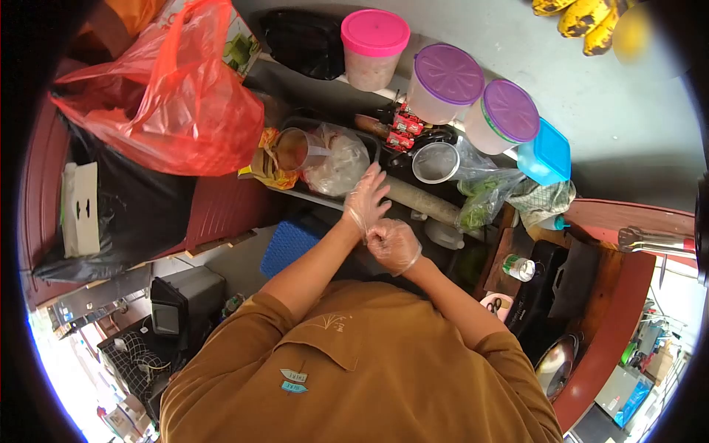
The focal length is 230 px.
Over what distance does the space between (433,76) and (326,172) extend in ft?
1.658

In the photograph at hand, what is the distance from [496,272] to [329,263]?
0.598 meters

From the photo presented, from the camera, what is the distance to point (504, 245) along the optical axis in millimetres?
675

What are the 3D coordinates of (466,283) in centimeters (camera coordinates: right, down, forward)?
(60.6, 33.1, 125.1)

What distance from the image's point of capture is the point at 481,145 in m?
0.470

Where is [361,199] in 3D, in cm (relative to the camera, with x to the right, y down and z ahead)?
(-0.9, -5.5, 42.8)

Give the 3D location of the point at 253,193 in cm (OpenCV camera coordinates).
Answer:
(-46.9, -14.9, 85.9)

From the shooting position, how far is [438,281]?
0.389 m

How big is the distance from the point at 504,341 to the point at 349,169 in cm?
65.8

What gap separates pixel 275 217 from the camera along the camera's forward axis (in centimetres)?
111.9

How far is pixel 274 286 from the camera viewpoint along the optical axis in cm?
39.0

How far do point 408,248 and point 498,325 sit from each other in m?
0.228

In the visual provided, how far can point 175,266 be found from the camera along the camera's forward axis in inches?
56.28

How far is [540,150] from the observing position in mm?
379

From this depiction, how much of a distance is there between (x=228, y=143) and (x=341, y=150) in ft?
1.872

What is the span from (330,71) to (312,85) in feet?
1.494

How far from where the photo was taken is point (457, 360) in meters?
0.231

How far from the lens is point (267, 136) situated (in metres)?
0.639
